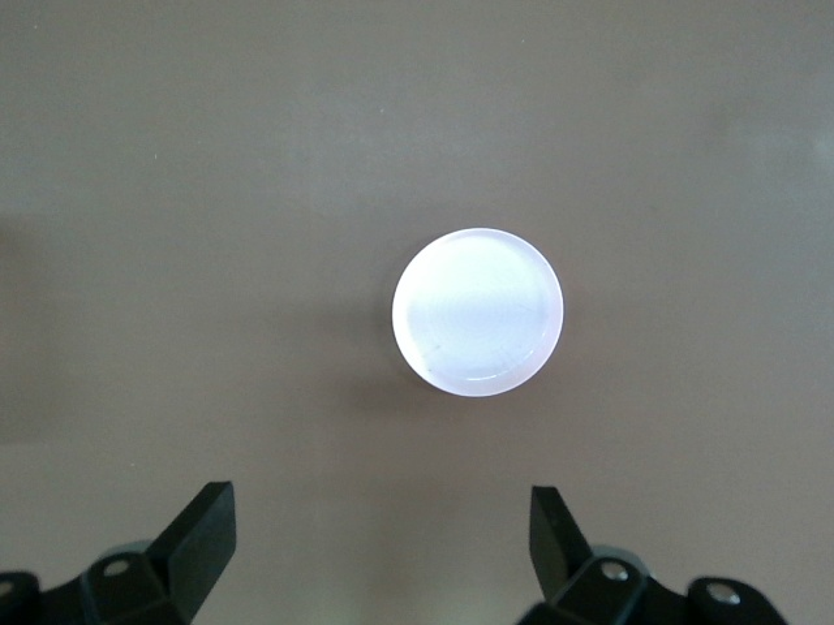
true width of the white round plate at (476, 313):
7.2 inches
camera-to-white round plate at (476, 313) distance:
21.9 inches
